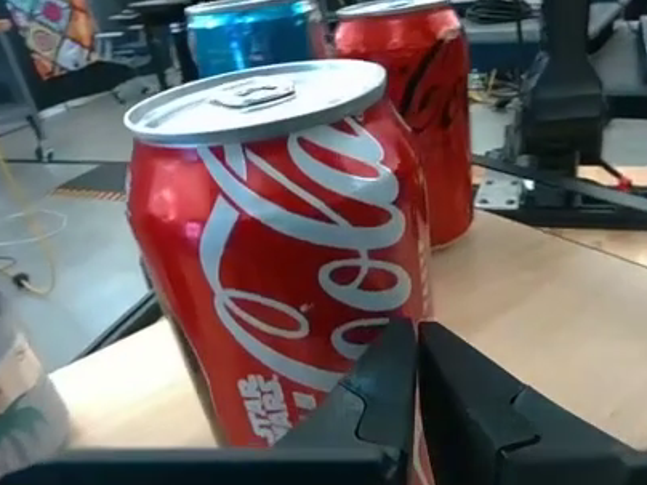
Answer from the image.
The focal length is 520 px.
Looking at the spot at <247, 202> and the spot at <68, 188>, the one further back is the spot at <68, 188>.
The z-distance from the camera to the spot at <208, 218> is 9.8 cm.
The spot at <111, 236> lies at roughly 270.8 cm from the camera.
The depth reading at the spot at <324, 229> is 9.7 cm.
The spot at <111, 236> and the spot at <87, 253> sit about 17.1 cm from each other.
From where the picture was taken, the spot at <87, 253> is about 257.3 cm away.
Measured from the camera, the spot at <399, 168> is 10.3 cm away.
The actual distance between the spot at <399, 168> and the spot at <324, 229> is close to 2.0 cm.
